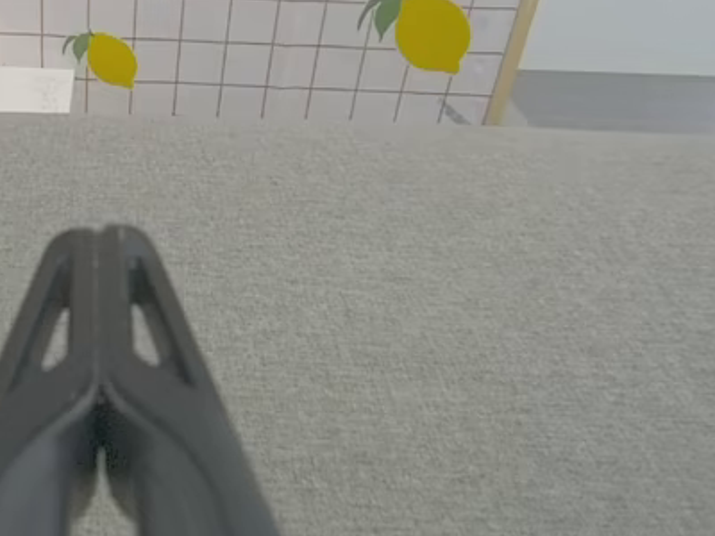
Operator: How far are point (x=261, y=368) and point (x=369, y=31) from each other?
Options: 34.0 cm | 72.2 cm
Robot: 72.2 cm
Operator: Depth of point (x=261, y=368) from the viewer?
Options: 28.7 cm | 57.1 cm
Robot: 28.7 cm
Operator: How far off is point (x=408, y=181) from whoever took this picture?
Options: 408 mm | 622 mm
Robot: 408 mm
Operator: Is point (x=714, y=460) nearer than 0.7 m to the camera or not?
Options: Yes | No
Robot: Yes
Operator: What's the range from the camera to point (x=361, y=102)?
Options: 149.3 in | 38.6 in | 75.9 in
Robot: 38.6 in
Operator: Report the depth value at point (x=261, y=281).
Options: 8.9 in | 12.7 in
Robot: 12.7 in
